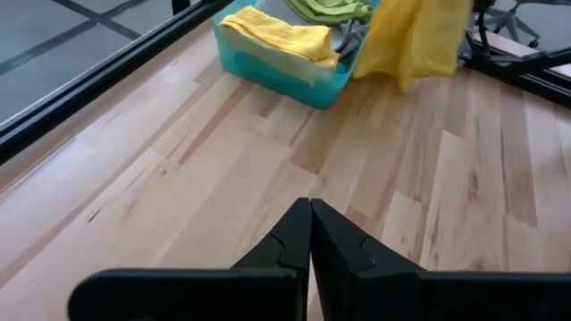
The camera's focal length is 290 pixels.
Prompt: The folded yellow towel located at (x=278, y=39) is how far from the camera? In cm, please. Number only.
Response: 36.5

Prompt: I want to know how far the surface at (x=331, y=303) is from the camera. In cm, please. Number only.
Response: 7.6

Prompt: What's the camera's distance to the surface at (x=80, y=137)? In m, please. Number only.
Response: 0.310

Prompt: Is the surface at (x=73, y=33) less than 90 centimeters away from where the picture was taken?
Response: No

